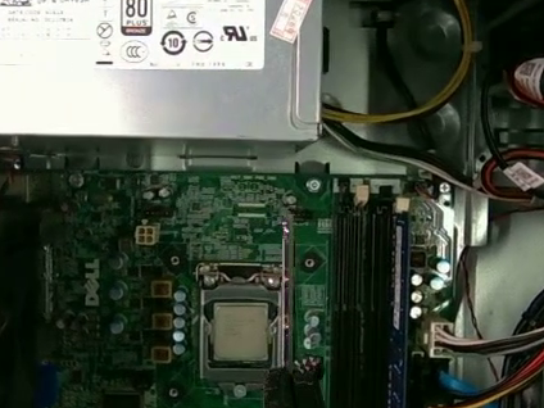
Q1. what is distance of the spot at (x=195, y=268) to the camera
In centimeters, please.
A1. Roughly 28.3 cm.

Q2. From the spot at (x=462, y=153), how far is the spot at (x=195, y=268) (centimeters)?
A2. Just about 16.6 cm.

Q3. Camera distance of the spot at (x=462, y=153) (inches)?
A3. It's about 11.6 in away.

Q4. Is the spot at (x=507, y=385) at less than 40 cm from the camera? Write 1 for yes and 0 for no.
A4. 1

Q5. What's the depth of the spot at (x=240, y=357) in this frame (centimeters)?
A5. Around 28.2 cm.

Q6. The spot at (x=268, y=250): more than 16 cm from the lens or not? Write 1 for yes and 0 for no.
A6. 1

